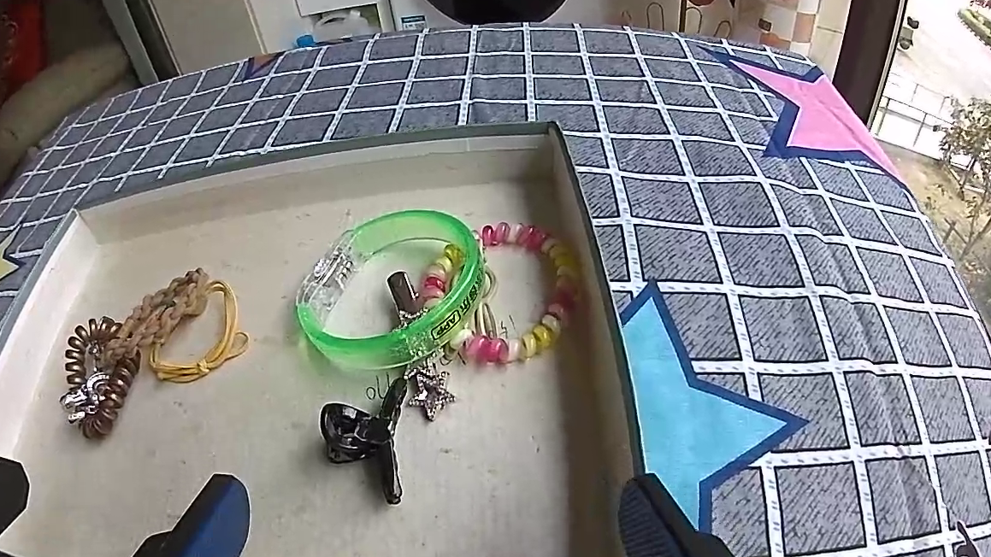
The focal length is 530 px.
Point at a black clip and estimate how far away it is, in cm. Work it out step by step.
Location: (352, 435)
Opposite edges: (323, 436), (393, 440)
Size in the image = sqrt((393 - 323)**2 + (440 - 436)**2) = 70 px
Actual size ~ 2.2 cm
Depth = focal length * actual size / size in the image = 530 * 2.2 / 70 = 16.7 cm
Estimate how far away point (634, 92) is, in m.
0.303
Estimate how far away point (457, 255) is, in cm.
22.0
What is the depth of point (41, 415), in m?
0.217
